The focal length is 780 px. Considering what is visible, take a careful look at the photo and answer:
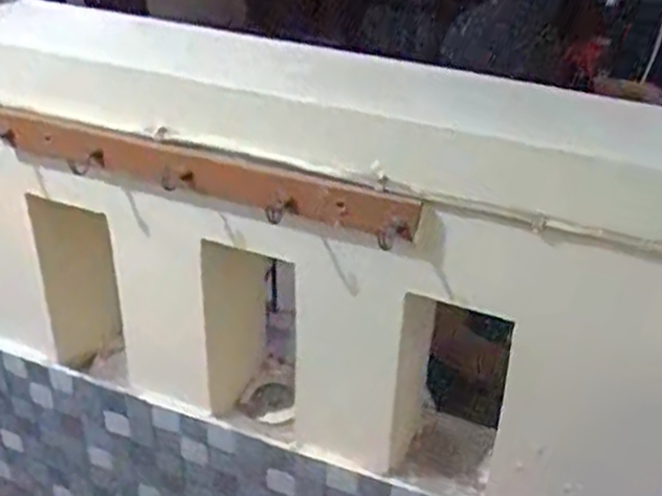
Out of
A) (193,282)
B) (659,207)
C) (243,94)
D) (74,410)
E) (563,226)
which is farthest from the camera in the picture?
(74,410)

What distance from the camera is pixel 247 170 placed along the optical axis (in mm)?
767

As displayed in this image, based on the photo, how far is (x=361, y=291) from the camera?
0.80 meters

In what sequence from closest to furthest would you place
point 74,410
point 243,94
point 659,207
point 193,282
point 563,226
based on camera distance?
point 659,207
point 563,226
point 243,94
point 193,282
point 74,410

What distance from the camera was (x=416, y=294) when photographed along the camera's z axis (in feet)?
2.51

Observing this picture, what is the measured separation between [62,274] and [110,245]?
3.73 inches

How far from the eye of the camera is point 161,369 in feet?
3.24

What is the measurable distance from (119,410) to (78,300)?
0.572ft

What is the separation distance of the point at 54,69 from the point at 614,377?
0.67 m

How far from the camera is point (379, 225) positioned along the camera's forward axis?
72.7 centimetres

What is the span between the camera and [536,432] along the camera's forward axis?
2.744ft

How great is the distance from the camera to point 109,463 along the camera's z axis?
44.30 inches

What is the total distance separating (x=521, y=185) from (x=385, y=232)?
138 mm

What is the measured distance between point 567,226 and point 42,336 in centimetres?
71.5

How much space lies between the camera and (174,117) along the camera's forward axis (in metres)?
0.79

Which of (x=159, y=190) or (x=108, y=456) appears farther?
(x=108, y=456)

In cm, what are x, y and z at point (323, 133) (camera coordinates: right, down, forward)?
(-0.7, -10.7, 72.4)

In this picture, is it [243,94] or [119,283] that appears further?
[119,283]

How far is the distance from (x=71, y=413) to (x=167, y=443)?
0.16 m

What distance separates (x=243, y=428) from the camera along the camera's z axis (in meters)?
0.98

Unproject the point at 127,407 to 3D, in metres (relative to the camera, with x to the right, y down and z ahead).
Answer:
(-0.273, 0.214, 1.048)

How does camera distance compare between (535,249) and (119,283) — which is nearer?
(535,249)

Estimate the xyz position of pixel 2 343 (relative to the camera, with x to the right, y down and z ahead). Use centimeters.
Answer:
(-45.5, 13.3, 109.0)
